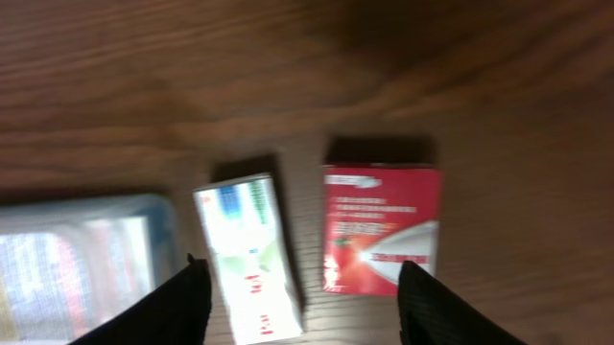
how much distance between gripper fingers and the red box located at (381, 227)
From the fingertips, the distance to the red box located at (381, 227) comes to 115 mm.
So is the white box located at (247, 254) left of the fingers, or right of them?
To center on the white box located at (247, 254), the arm must translate left.
Along the tool's pointing axis, how far past the tip is the white box located at (247, 254)?
For the fingertips to be even with the white box located at (247, 254), the arm must advance 100 mm.
